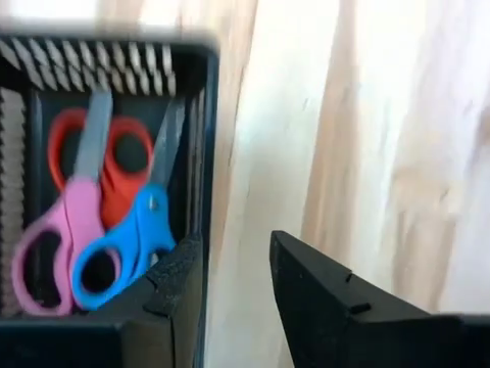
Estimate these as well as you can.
**The blue scissors at (140, 238) sideways from the fingers: how far?**
left: 4 cm

**What distance along the pointing axis separates the jaws from the blue scissors at (140, 238)?**
approx. 5 cm

**how far should the hand go to the side and up or down to be in front of the black basket at (6, 71)**
left: 10 cm / up: 5 cm

**Determine the axial distance between the fingertips and the black basket at (6, 71).**
approx. 6 cm

**Quick one: lateral offset from the jaws to the pink scissors at (72, 218)?**
left: 8 cm

